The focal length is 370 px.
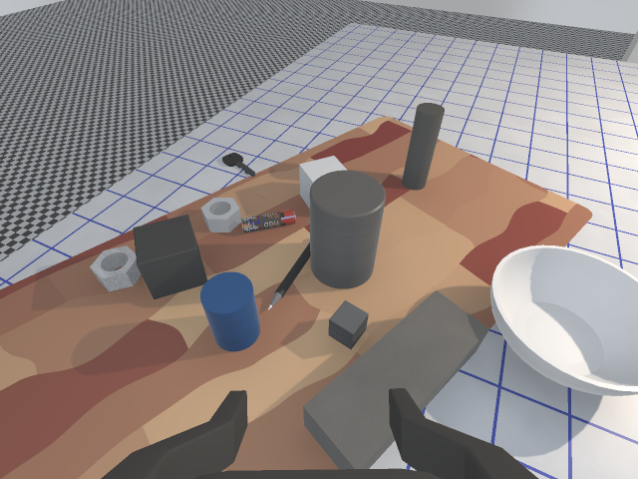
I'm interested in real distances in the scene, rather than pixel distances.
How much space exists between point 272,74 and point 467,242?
8.694 feet

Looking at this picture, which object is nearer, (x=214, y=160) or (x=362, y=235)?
(x=362, y=235)

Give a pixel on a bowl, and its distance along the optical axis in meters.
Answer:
(569, 317), 0.284 meters

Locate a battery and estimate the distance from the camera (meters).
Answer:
(268, 221), 0.348 meters

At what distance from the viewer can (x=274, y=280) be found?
313mm

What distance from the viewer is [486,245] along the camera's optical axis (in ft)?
1.130

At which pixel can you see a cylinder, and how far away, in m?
[231, 310], 0.234 m

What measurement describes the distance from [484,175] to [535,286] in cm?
17.3

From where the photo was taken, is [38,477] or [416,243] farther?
[416,243]

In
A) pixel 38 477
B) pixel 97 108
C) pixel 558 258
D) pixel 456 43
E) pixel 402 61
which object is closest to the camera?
pixel 38 477

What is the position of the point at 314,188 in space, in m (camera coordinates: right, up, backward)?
(-0.003, 0.038, -0.271)

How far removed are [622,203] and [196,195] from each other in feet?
1.483

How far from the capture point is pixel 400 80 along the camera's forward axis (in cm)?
62.1

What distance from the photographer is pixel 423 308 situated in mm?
258

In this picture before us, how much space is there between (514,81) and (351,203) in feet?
1.749

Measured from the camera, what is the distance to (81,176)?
175.7 cm

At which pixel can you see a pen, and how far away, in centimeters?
(291, 275), 30.7 centimeters

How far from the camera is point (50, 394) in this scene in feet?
0.797

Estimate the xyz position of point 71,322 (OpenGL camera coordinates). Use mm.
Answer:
(-188, -63, -282)

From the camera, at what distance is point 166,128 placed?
2092mm

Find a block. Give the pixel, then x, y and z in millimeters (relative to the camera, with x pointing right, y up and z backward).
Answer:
(348, 324), at (20, -59, -258)

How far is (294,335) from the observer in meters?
0.276
